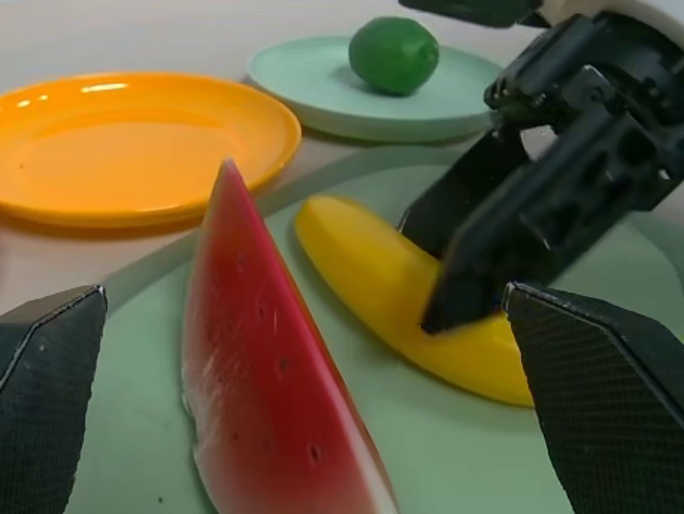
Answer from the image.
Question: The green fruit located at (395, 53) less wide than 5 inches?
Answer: yes

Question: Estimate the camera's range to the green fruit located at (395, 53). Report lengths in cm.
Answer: 40.0 centimeters

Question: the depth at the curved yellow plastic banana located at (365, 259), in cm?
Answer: 21.6 centimeters

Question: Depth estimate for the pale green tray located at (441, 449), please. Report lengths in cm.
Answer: 18.1 centimeters

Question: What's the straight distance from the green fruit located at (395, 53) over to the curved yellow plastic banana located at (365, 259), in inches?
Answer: 9.3 inches

